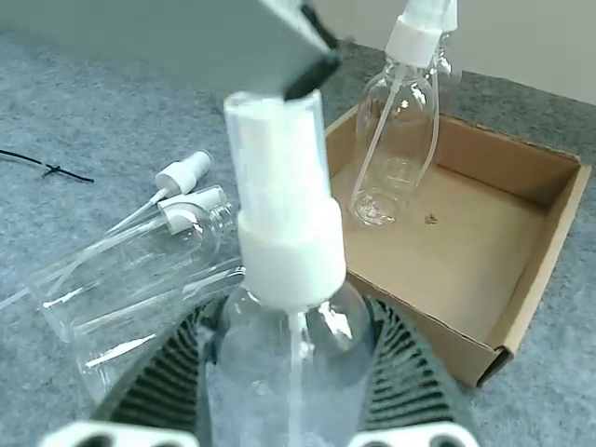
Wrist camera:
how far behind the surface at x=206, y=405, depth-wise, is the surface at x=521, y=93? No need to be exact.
306 mm.
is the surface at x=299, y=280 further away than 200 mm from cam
No.
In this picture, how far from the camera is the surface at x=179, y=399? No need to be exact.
86 mm.
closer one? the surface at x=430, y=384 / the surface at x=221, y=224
The surface at x=430, y=384.
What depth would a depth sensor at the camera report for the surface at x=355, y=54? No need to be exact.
450 mm.
